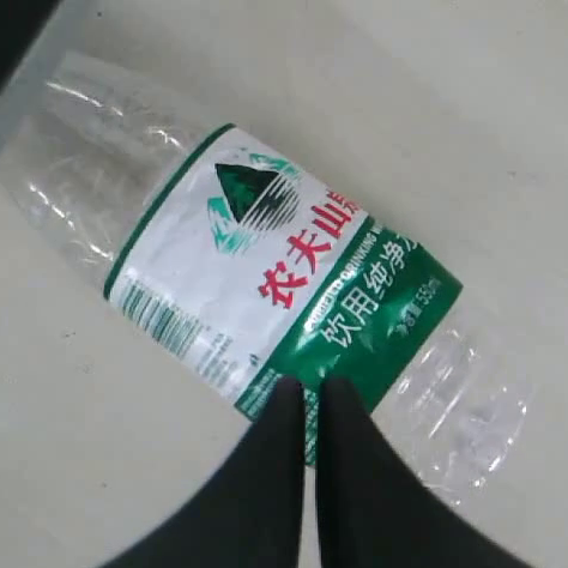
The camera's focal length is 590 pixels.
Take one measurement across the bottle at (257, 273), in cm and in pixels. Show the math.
Physical span ≈ 22.2 cm
Opposite edges: (37, 109), (503, 457)
Apparent span = √((503 − 37)² + (457 − 109)²) = 582 px
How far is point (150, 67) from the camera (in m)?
0.225
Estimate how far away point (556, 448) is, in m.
0.216
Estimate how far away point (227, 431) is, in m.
0.242
